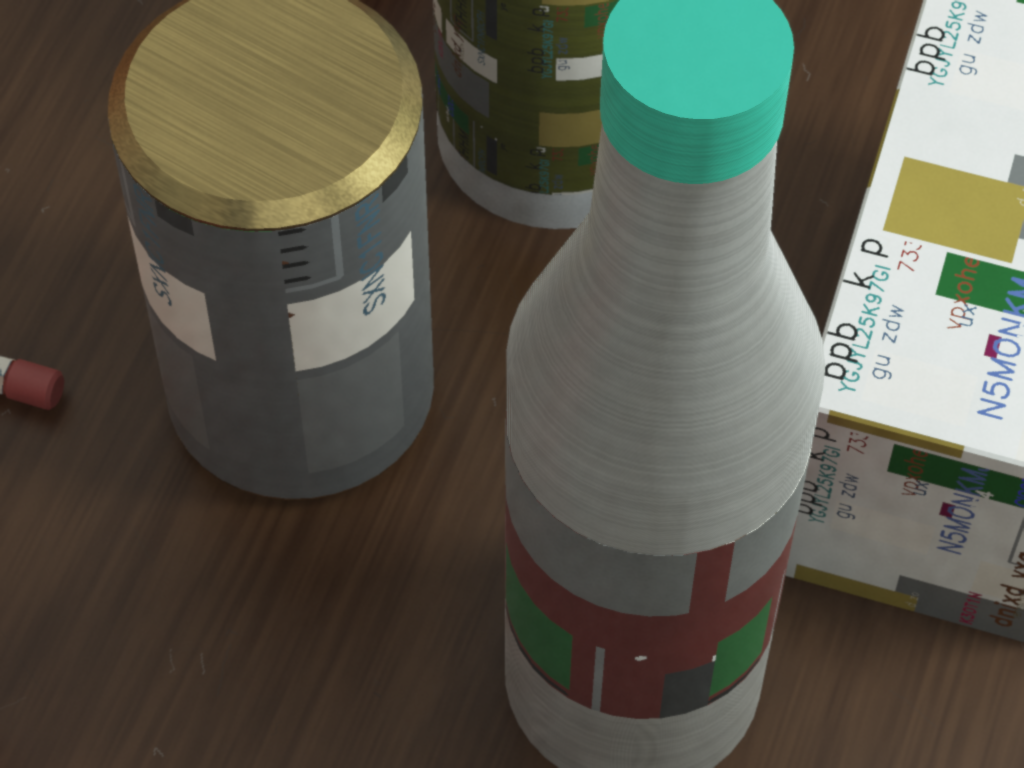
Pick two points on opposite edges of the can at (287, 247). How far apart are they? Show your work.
True size ≈ 6.4 cm
Endpoints: (136, 254), (427, 242)
Size in the image = sqrt((427 - 136)^2 + (254 - 242)^2) = 291 px
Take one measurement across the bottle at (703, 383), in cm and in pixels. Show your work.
True size ≈ 5.9 cm
Endpoints: (506, 382), (823, 385)
Size in the image = sqrt((823 - 506)^2 + (385 - 382)^2) = 317 px
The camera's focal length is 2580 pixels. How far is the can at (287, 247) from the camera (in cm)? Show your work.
Depth = focal length * true size / size in the image = 2580 * 6.4 / 291 = 56.7 cm
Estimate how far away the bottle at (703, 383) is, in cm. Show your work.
Depth = focal length * true size / size in the image = 2580 * 5.9 / 317 = 48.0 cm
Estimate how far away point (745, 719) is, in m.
0.585
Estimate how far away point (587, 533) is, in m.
0.490
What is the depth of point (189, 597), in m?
0.613
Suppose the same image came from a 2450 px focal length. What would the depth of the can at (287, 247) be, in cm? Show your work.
Depth = focal length * true size / size in the image = 2450 * 6.4 / 291 = 53.9 cm
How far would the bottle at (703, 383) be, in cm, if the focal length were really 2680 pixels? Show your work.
Depth = focal length * true size / size in the image = 2680 * 5.9 / 317 = 49.9 cm
